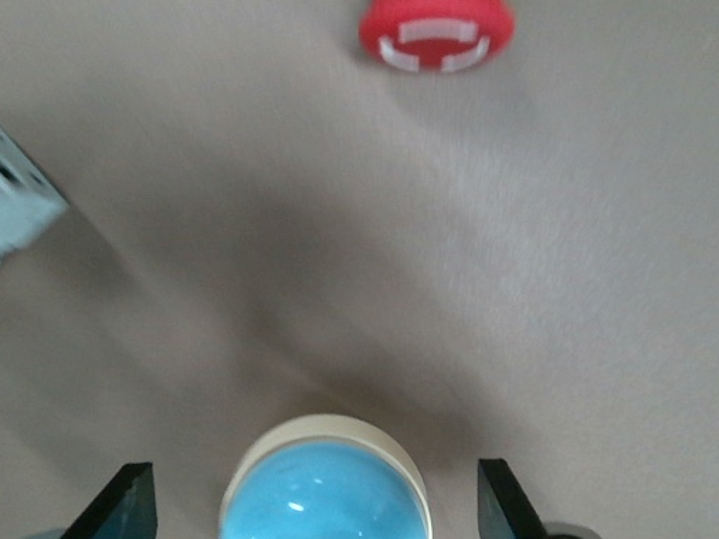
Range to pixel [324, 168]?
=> 158 mm
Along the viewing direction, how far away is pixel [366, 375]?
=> 165 mm
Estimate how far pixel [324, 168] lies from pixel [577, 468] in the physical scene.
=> 118 mm
